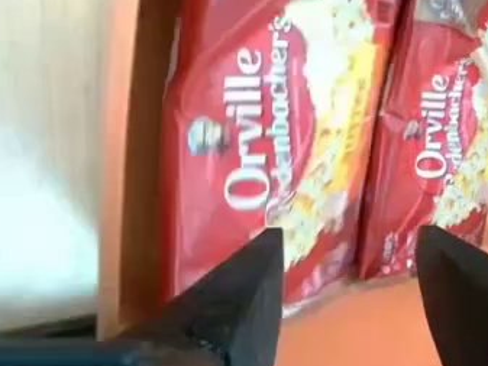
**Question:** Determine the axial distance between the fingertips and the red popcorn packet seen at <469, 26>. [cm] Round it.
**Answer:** 13 centimetres

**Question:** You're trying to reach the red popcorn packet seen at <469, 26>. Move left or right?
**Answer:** right

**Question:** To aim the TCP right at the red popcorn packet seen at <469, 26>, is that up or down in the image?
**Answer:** up

